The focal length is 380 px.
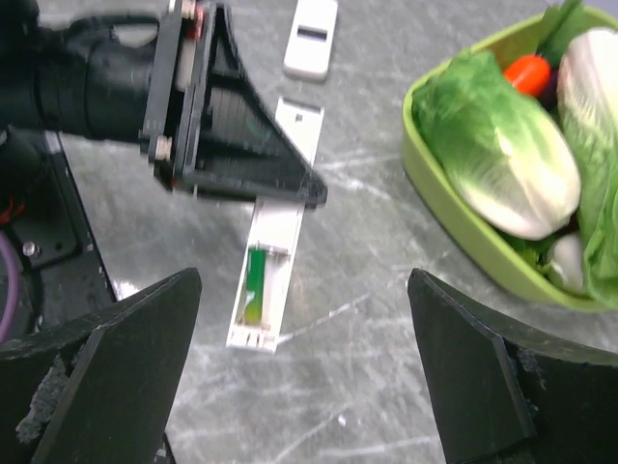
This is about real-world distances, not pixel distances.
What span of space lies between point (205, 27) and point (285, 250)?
0.422 ft

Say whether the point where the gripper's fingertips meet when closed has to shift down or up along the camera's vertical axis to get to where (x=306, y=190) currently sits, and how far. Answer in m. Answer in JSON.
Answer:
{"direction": "up", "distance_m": 0.041}

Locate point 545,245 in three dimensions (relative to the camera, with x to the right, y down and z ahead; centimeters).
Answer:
(20.2, 1.3, 33.2)

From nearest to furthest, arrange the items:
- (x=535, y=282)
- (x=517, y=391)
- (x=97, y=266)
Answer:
1. (x=517, y=391)
2. (x=535, y=282)
3. (x=97, y=266)

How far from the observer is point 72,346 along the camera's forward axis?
7.5 cm

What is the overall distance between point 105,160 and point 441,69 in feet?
1.184

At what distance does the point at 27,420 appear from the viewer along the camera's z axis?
6.3cm

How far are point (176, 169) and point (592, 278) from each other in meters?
0.289

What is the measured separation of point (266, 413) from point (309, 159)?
22.3 centimetres

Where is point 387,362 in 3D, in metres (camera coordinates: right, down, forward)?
(0.067, 0.124, 0.353)

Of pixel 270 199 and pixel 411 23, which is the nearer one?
pixel 270 199

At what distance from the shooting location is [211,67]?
20.2 centimetres

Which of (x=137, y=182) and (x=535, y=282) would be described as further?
(x=137, y=182)

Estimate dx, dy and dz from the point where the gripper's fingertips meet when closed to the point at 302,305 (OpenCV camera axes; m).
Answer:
(-0.007, 0.054, 0.213)

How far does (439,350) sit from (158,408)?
3.31 inches

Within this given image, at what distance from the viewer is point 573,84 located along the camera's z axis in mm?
358

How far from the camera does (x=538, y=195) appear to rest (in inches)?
11.66

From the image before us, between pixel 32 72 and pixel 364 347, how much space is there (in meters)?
0.314

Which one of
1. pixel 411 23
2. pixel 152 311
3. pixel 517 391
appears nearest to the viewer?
pixel 517 391

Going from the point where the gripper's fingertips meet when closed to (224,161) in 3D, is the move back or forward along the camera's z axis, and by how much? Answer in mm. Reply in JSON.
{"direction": "forward", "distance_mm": 60}

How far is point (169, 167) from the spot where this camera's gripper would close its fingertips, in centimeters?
10.0

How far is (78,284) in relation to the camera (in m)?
0.341

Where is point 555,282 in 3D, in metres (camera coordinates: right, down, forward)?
(0.211, 0.046, 0.331)

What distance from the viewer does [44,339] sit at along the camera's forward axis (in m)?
0.080

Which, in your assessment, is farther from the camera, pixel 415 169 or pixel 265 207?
pixel 415 169

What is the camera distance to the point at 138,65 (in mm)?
198

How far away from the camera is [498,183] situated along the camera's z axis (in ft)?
1.011
